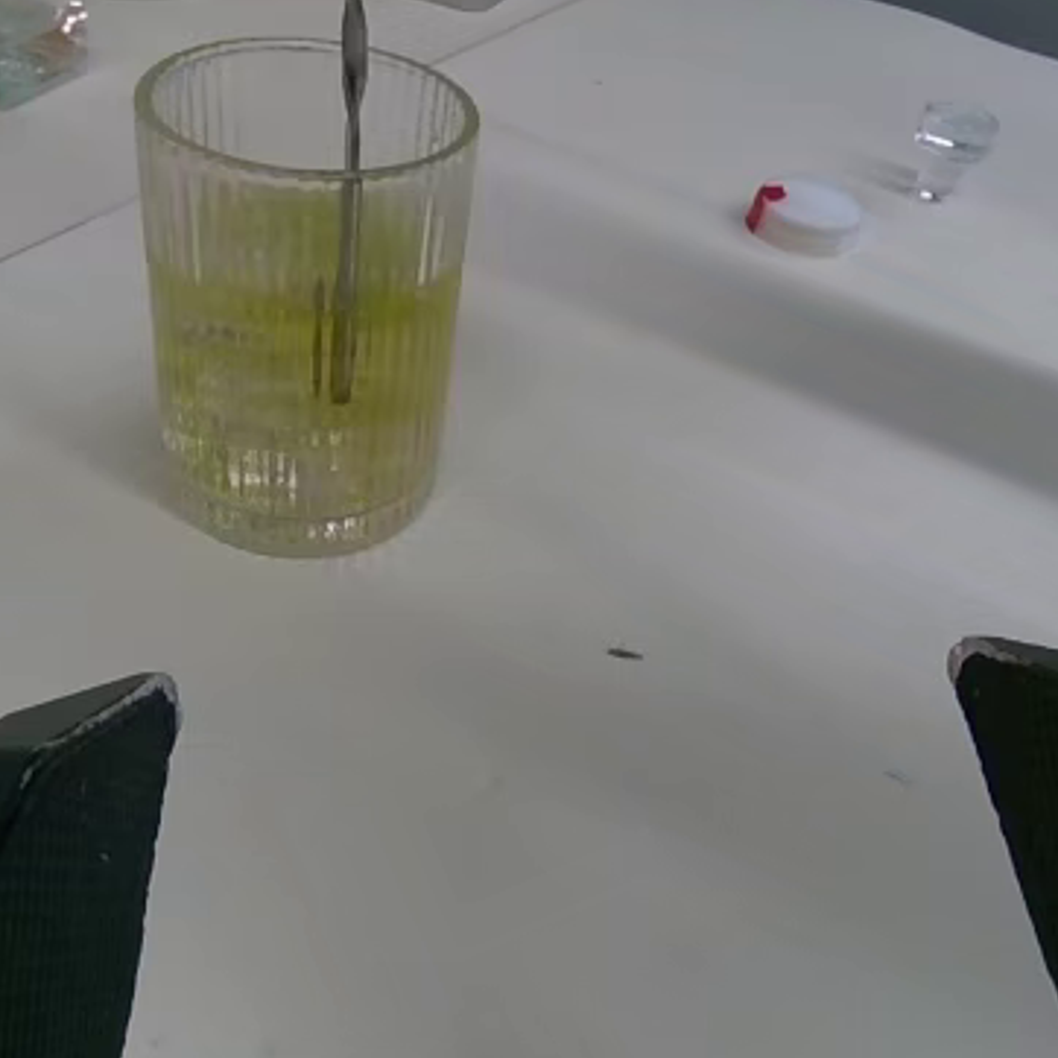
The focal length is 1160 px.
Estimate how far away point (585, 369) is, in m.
0.35
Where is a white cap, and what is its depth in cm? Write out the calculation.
Position in the image: (808, 217)
Endpoints: (756, 198), (858, 233)
Apparent size = sqrt((858 - 756)^2 + (233 - 198)^2) = 108 px
Actual size: about 3.9 cm
Depth = focal length * actual size / apparent size = 1160 * 3.9 / 108 = 41.9 cm
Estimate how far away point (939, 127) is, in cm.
45.0
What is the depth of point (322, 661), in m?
0.26
